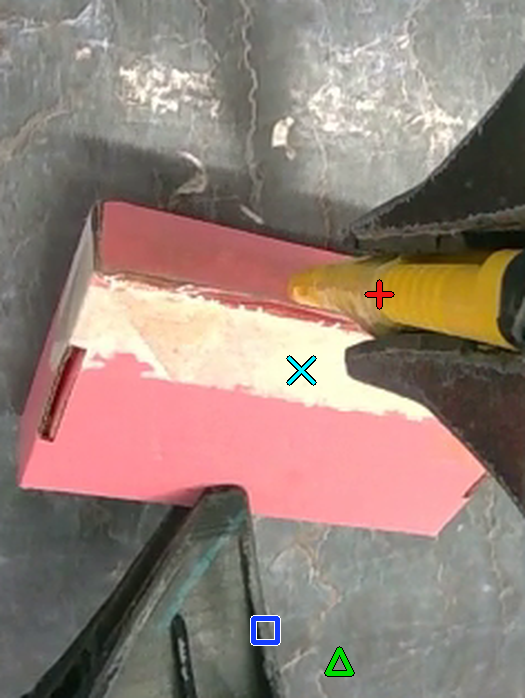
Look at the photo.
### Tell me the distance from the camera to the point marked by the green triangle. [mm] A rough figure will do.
348

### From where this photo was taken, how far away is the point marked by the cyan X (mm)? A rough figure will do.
209

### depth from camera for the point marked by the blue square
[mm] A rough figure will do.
238

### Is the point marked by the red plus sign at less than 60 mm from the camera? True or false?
false

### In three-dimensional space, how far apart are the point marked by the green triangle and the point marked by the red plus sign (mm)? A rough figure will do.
259

